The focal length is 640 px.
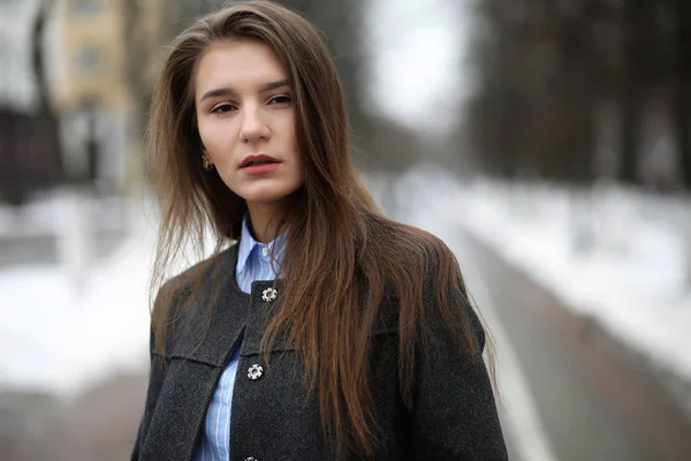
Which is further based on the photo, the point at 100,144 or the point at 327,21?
the point at 100,144

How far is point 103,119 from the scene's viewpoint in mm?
26031

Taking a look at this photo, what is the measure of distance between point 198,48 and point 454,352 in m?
1.12

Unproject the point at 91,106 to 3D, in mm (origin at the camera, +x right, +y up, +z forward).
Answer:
(-6976, 3401, 17688)

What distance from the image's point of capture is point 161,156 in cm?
214

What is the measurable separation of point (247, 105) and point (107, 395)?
5010 mm

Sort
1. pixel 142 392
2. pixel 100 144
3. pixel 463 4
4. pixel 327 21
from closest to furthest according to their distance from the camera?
pixel 142 392
pixel 327 21
pixel 463 4
pixel 100 144

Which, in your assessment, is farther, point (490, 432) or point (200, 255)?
point (200, 255)

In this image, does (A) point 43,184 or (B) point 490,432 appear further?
(A) point 43,184

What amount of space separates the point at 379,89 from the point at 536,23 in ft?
20.8

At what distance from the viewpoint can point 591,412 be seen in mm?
5578

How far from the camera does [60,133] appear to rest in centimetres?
895

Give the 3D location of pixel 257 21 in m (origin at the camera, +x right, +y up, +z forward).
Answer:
(-0.24, 0.57, 1.76)

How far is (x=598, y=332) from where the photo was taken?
27.4 feet

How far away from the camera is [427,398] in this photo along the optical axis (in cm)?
162

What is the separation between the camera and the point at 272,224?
1.93m

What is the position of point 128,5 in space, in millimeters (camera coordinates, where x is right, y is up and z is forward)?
(-3259, 3380, 9664)

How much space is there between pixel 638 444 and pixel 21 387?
537cm

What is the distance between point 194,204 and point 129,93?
1063 cm

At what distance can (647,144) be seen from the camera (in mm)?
30250

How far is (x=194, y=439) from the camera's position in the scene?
176cm

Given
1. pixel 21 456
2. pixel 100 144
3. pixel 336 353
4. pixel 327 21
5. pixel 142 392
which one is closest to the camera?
pixel 336 353

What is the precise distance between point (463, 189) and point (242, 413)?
74.5 meters
